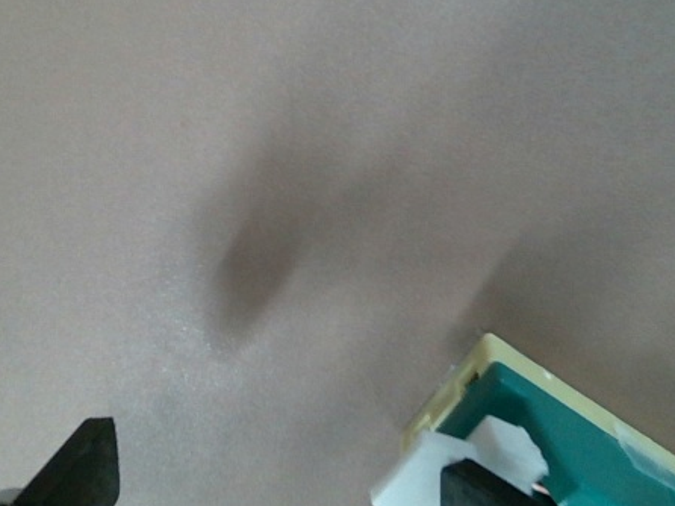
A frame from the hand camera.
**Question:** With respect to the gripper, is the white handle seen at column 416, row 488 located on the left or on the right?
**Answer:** Confirmed: right.

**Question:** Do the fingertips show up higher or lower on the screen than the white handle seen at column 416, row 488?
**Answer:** In the photo, the fingertips appear higher than the white handle seen at column 416, row 488.

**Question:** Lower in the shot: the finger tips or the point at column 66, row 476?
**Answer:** The point at column 66, row 476 is lower in the shot.

